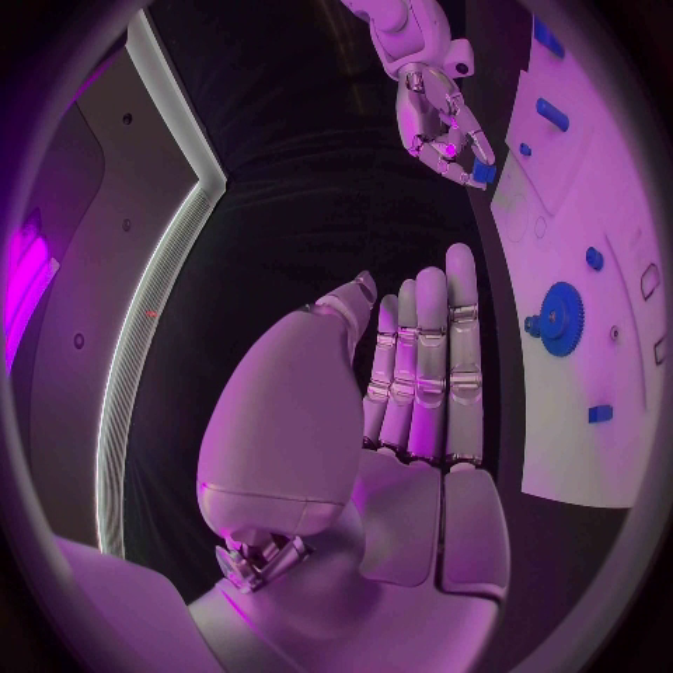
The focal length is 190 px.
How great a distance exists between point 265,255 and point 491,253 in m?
0.938

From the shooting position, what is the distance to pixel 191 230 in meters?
1.057

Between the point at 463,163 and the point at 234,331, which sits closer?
the point at 463,163

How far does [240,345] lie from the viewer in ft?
2.615

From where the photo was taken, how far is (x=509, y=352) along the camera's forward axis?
20.9 cm

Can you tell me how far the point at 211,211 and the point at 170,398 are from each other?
1.111 metres

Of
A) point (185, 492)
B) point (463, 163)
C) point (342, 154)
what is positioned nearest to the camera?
point (463, 163)

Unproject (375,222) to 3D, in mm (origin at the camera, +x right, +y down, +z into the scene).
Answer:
(160, -416, 798)

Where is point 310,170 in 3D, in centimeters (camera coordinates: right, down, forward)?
(-17.7, -82.0, 100.3)

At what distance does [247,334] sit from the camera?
2.641 ft

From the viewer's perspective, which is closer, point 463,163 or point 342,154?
point 463,163

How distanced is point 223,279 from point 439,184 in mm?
1200

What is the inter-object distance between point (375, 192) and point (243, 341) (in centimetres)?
84.2

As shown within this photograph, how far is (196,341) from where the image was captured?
2.774 feet

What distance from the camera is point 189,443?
27.20 inches

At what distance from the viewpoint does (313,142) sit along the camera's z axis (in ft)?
3.295

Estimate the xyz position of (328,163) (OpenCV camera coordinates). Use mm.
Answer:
(-63, -826, 961)

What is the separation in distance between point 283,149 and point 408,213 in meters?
0.984

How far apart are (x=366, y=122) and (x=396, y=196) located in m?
0.535

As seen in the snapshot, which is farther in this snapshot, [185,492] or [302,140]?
[302,140]

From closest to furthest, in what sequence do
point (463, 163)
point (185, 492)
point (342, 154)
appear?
point (463, 163) < point (185, 492) < point (342, 154)

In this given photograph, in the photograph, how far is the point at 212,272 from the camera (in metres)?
0.972

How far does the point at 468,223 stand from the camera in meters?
0.674
